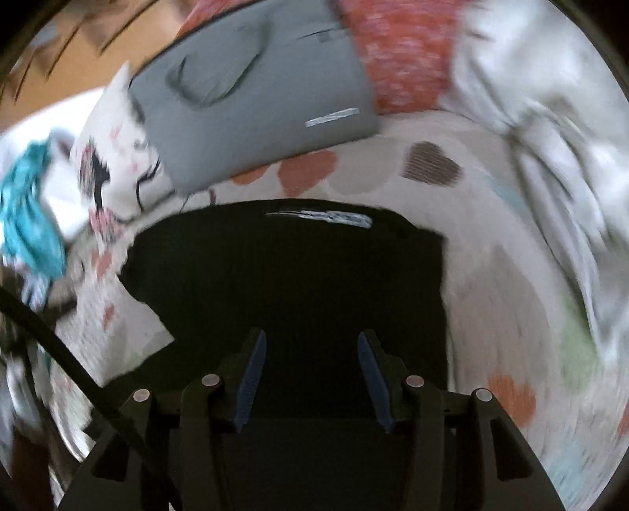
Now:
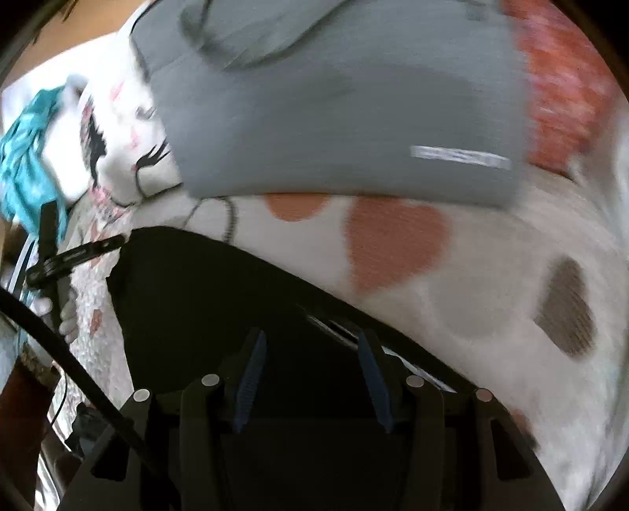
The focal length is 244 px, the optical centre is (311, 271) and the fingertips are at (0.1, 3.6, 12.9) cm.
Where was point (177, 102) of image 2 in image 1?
[166, 132]
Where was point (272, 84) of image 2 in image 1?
[225, 112]
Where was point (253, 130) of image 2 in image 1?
[218, 140]
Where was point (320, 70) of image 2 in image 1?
[249, 97]
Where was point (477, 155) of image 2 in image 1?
[339, 113]
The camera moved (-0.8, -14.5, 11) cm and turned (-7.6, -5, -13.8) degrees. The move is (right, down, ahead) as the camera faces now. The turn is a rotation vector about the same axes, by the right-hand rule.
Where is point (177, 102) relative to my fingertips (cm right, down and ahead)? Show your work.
Same point in image 1: (166, 132)
Lens distortion: too large to triangulate
Estimated depth ≈ 18.4 cm
Right of the camera ≈ -14.4 cm
Down from the camera ≈ -18.2 cm
From the fingertips = (right, down, depth) − fingertips = (-14.4, -18.2, 18.4) − (0.1, 3.6, 12.9) = (-14.5, -21.8, 5.5) cm
Would the fingertips close on that exact spot? no
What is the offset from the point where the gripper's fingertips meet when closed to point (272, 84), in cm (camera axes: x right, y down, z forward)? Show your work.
Same point in image 1: (225, 112)
Lens distortion: too large to triangulate
Estimated depth ≈ 15.6 cm
Right of the camera ≈ -3.2 cm
Down from the camera ≈ -15.4 cm
From the fingertips = (right, down, depth) − fingertips = (-3.2, -15.4, 15.6) − (0.1, 3.6, 12.9) = (-3.3, -19.0, 2.7) cm
Would the fingertips close on that exact spot? no
